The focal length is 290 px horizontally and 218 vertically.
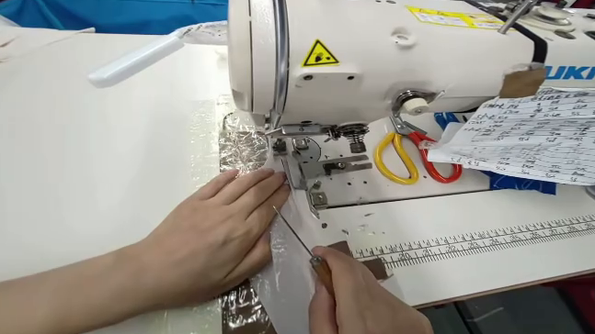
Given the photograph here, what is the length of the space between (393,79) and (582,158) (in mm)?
245

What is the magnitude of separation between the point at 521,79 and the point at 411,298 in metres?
0.26

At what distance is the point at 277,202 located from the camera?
0.31 meters

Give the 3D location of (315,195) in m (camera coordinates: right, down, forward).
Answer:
(0.020, 0.038, 0.336)

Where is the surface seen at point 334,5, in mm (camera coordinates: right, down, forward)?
(21, -120, 139)

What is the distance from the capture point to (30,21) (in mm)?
607

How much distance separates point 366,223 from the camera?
1.077ft

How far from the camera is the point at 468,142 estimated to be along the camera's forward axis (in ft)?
0.86

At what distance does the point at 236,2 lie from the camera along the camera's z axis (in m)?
0.14

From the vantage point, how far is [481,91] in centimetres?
18.5

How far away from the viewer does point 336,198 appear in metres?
0.34

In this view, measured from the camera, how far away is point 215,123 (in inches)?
14.88

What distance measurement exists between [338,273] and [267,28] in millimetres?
223

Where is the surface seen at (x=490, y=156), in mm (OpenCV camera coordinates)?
(194, -13, 292)

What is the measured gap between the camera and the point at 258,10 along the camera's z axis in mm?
133
